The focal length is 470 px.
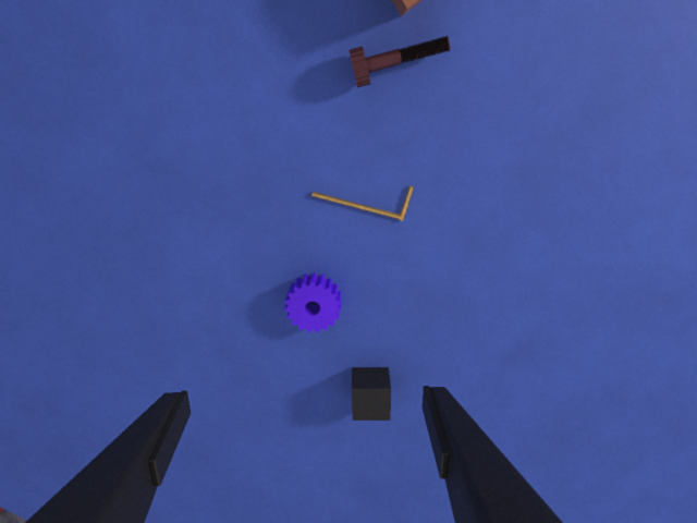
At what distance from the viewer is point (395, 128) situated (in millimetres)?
336

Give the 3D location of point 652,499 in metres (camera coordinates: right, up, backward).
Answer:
(0.297, -0.232, -0.460)

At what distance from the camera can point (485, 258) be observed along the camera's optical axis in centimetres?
37.1

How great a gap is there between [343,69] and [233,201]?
125 mm

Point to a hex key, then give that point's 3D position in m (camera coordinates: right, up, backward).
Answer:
(368,207), at (0.015, 0.041, -0.354)

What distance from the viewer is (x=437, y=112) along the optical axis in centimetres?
33.1

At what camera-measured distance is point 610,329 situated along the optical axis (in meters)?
0.392

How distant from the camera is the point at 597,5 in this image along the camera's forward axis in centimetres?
30.5

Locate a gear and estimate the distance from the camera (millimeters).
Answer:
(310, 311), 377 millimeters

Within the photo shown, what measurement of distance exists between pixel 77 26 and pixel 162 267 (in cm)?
17.7

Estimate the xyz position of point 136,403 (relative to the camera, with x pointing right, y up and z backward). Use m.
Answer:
(-0.193, -0.129, -0.429)

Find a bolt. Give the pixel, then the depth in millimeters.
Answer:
(393, 58), 303 millimeters

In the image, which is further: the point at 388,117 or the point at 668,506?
the point at 668,506

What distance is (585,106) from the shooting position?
32.8cm

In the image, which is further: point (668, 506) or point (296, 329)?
point (668, 506)

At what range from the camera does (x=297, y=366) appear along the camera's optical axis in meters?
0.411

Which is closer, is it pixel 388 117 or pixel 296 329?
pixel 388 117

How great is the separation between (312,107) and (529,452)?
0.365m

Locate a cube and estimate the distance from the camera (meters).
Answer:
[370, 393], 0.382 meters

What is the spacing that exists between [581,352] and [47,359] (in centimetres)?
46.2

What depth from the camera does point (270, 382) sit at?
1.371 ft
